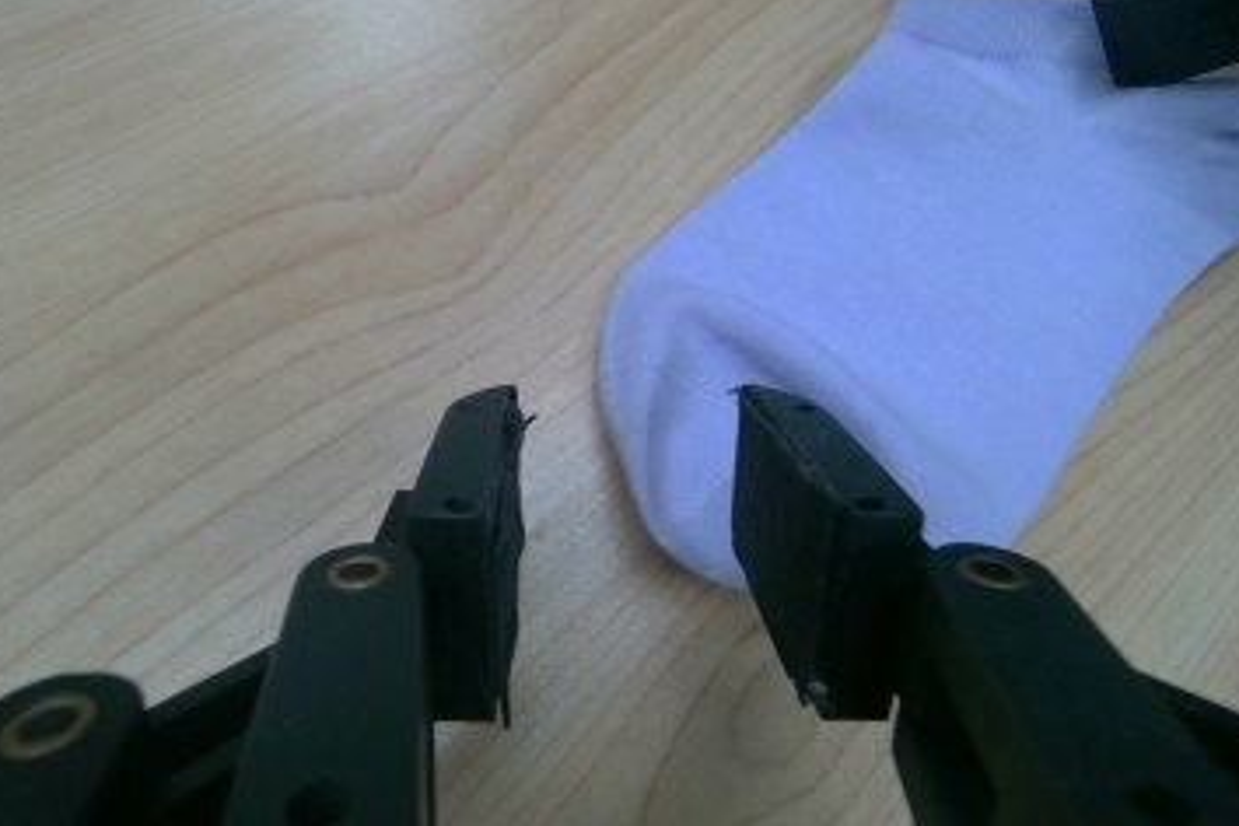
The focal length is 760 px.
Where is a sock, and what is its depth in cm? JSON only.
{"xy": [932, 267], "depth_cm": 15.1}
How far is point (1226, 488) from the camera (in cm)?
13.6
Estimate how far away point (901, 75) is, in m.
0.17
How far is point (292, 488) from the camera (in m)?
0.13
